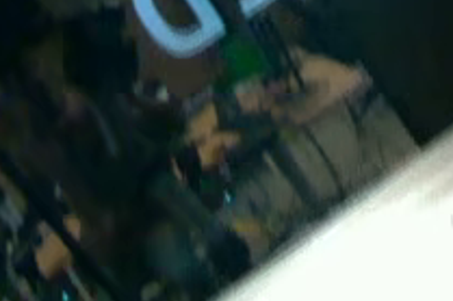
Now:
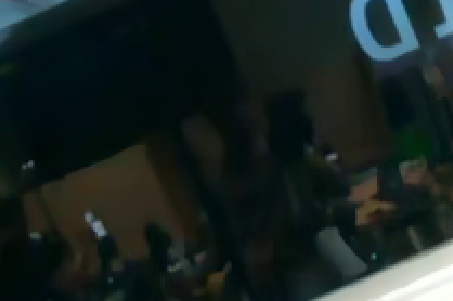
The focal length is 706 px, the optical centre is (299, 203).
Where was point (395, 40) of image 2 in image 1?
[194, 23]
